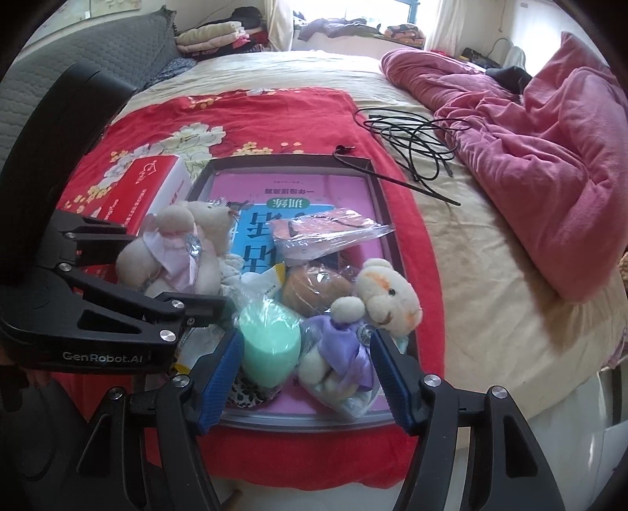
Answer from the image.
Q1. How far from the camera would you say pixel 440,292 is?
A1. approximately 8.5 in

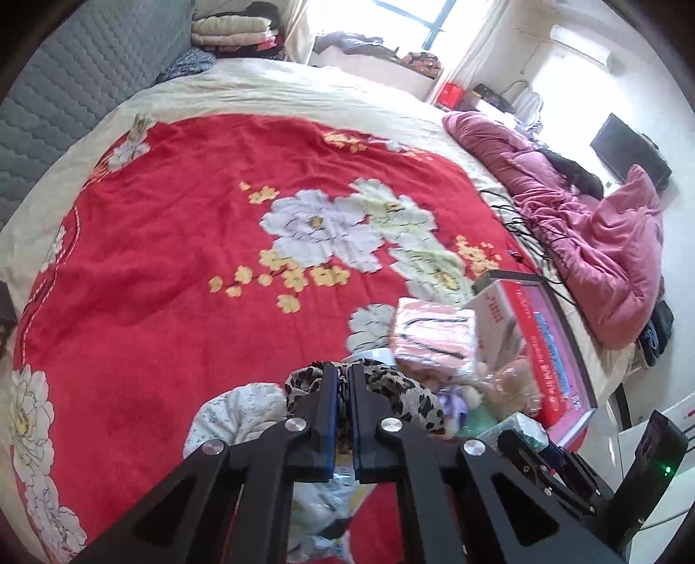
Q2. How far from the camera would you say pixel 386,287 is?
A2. approximately 12.3 in

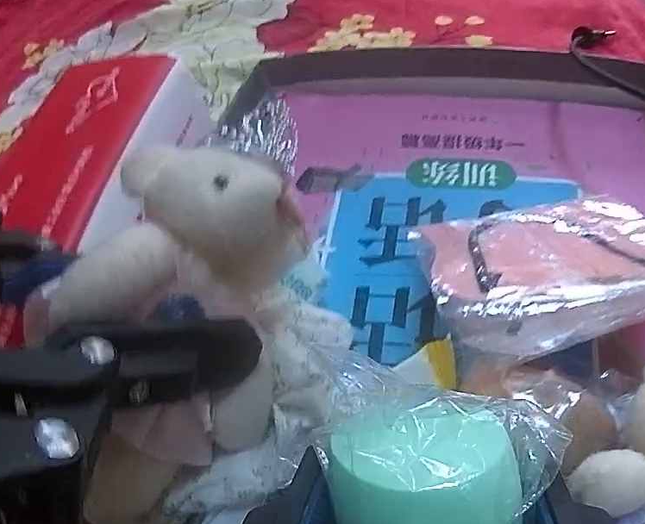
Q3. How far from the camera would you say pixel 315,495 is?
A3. approximately 3.9 in

